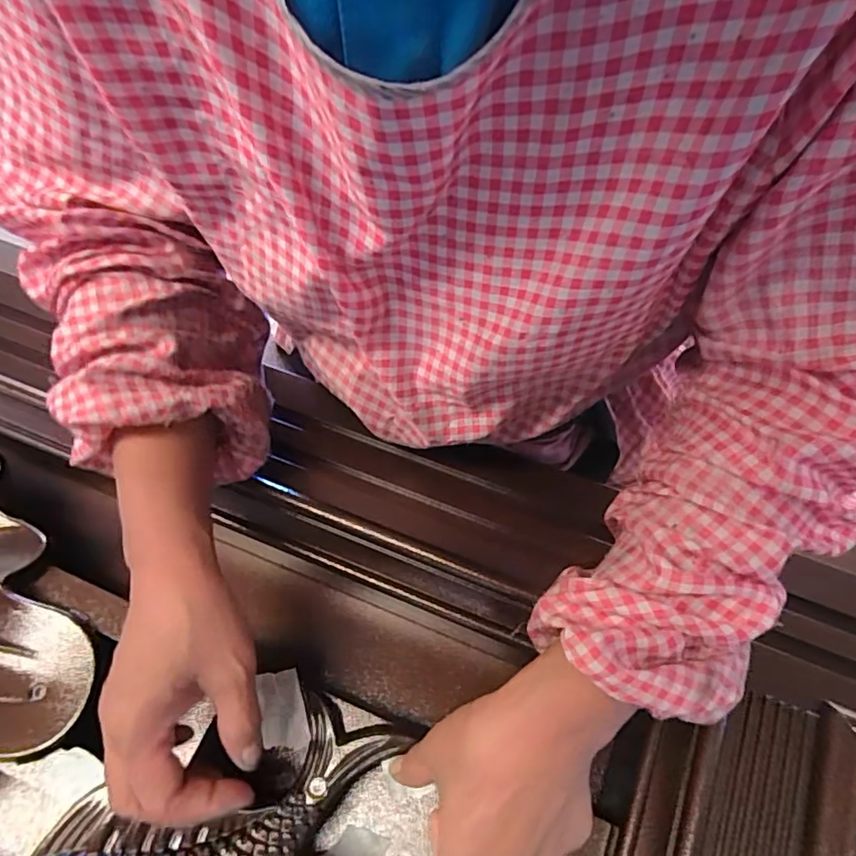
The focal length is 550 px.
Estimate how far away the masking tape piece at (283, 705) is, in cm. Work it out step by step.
Endpoints: (285, 669), (296, 752)
Actual span ≈ 5.3 cm
Span in the image = √((296 - 285)² + (752 - 669)²) = 84 px
Distance from the camera = focal length · actual span / span in the image = 550 · 5.3 / 84 = 34.7 cm
